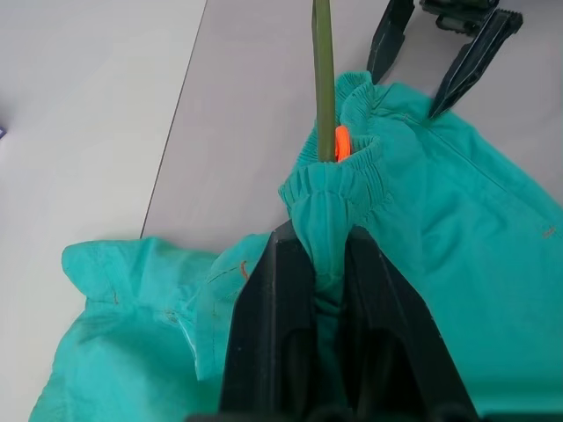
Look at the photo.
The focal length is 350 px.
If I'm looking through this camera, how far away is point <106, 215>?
I'd say 30.9 cm.
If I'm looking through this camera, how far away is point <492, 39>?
I'd say 21.7 cm.
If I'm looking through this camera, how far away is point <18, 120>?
I'd say 38.1 cm.
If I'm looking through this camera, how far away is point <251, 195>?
I'd say 29.2 cm.
